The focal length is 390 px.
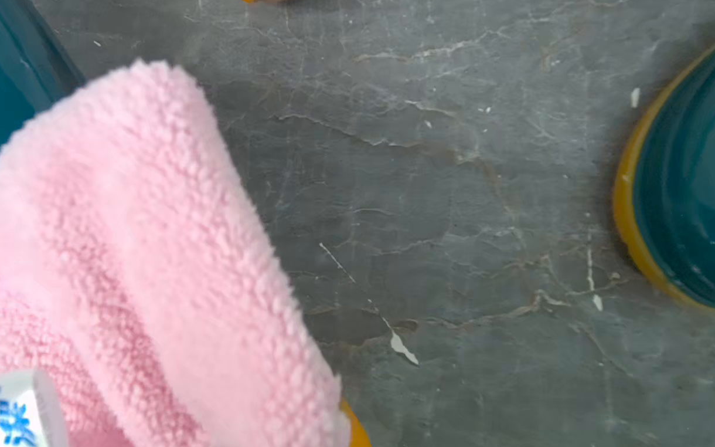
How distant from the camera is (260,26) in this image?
0.211 m

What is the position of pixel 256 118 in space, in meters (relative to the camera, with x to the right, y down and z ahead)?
(-0.054, -0.052, 0.202)

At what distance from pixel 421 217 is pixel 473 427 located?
3.54 inches

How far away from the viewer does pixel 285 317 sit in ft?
0.209

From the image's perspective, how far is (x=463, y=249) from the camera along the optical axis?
199mm

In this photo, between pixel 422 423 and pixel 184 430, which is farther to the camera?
pixel 422 423

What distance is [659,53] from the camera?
221mm

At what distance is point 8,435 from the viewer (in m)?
0.064

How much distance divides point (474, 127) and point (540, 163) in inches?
1.30

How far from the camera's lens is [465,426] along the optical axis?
187 millimetres

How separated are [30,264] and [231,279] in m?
0.044

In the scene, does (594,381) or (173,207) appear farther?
(594,381)

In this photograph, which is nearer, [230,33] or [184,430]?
[184,430]

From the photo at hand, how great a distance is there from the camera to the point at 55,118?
0.065 meters

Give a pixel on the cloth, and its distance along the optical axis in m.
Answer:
[111, 227], 0.065 m

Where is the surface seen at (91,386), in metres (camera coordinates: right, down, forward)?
(-0.056, 0.032, 0.072)

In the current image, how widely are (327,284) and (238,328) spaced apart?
131 millimetres

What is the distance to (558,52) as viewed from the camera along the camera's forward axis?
21.8 centimetres
